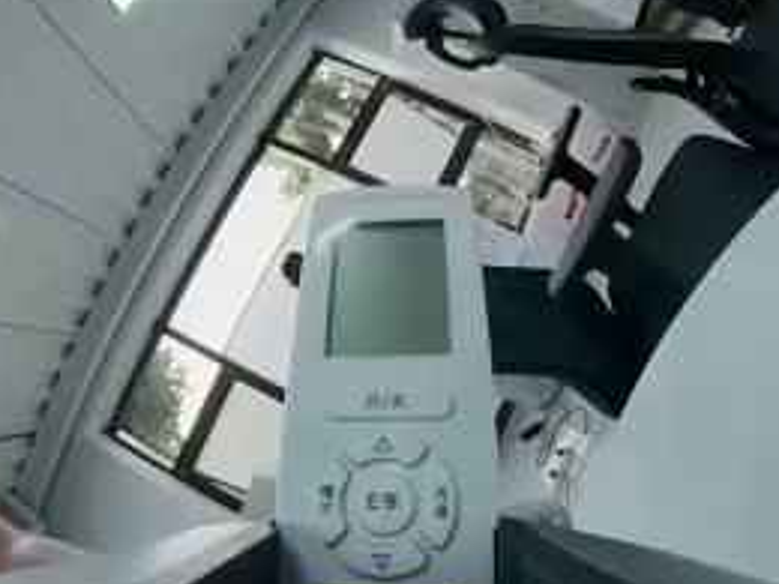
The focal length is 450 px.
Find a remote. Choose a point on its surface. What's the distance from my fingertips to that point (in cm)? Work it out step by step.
Where the fingertips would meet: at (364, 517), depth: about 10.7 cm
Remote: at (382, 462), depth: about 9.3 cm
Forward = object depth - fingertip depth = 9.3 - 10.7 = -1.4 cm
Right of the fingertips: about 0.5 cm
Down from the fingertips: about -1.9 cm
Distance = sqrt(forward^2 + right^2 + down^2) = sqrt((-1.4)^2 + 0.5^2 + (-1.9)^2) = 2.4 cm
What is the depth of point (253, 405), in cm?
318.6
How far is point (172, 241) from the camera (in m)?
3.03
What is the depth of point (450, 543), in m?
0.09
